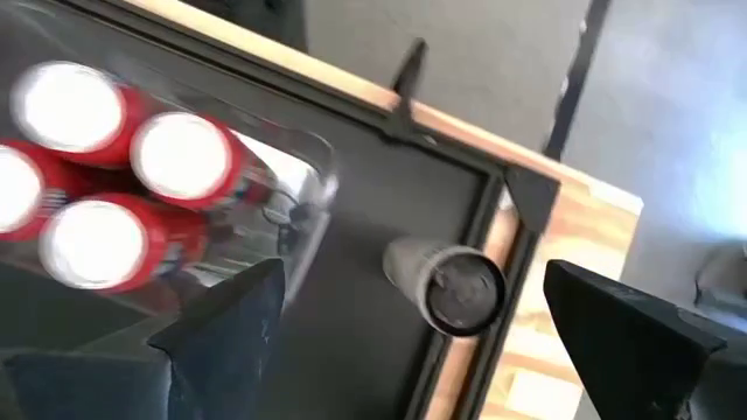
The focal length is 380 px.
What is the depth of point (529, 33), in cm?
125.3
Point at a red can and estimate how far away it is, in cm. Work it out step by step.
Location: (120, 239)
Edge pixels: (123, 194), (123, 291)
Apparent size = 291 - 194 = 97 px
Real size ≈ 6.2 cm
Distance = focal length × real size / apparent size = 380 × 6.2 / 97 = 24.3 cm
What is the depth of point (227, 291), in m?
0.08
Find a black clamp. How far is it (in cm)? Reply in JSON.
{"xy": [400, 132], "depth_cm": 37.0}
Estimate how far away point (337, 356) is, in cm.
38.0
